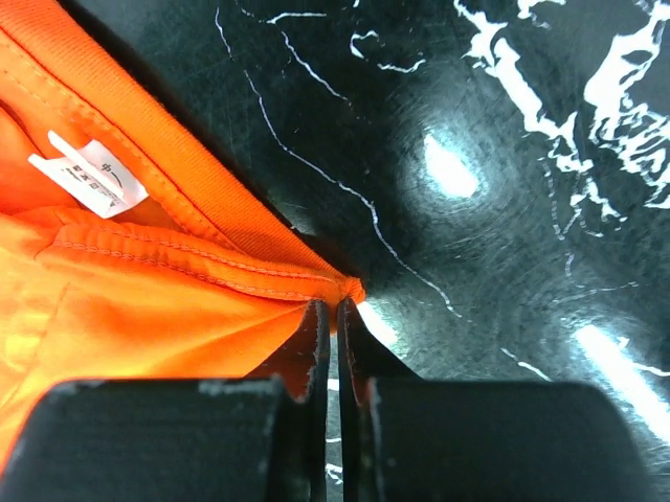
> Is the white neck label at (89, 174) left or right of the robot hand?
left
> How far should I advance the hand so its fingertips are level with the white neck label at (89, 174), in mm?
28 millimeters
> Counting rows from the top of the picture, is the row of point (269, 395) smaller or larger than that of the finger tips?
larger
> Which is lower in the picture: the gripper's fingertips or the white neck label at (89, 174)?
the gripper's fingertips
